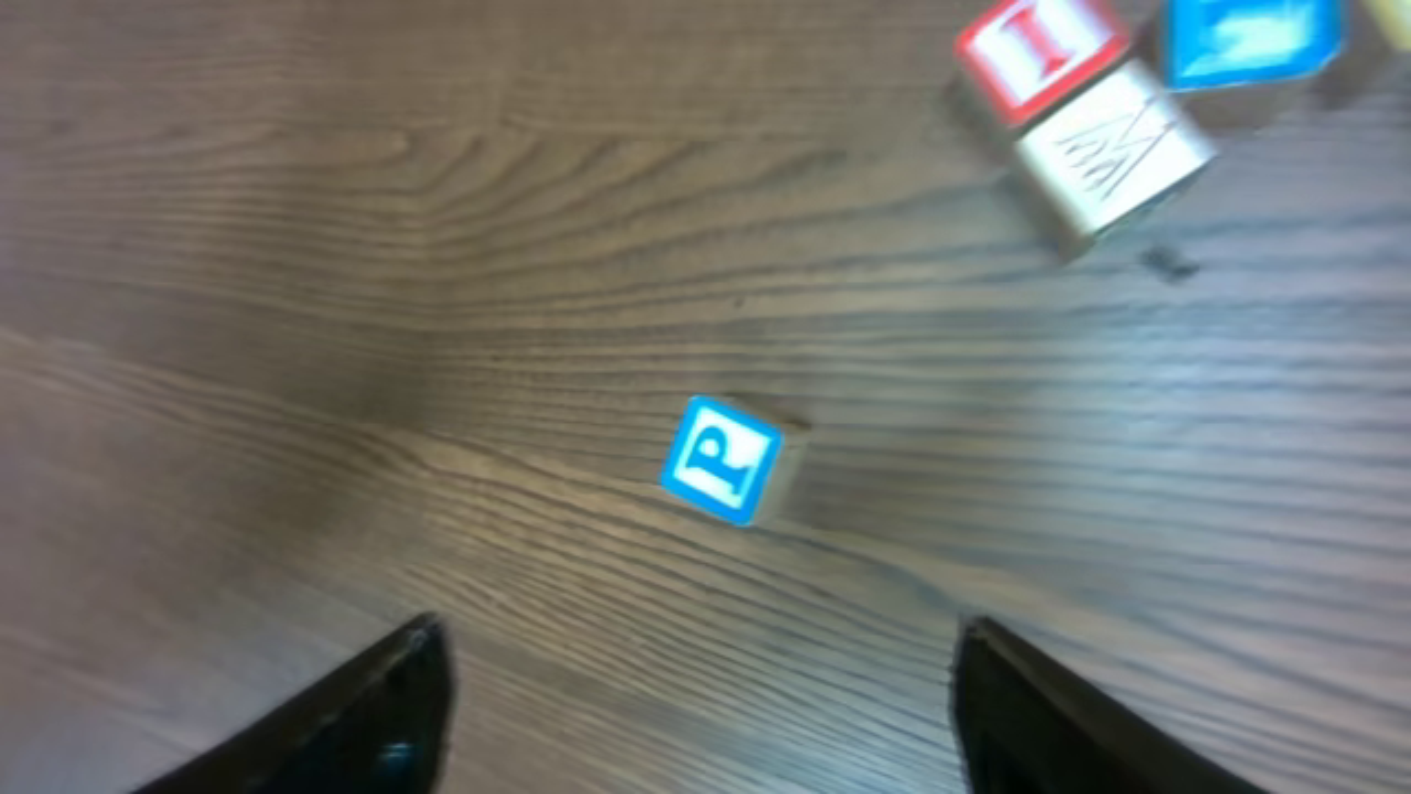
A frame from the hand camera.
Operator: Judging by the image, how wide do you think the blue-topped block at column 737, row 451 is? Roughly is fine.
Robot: 31 mm
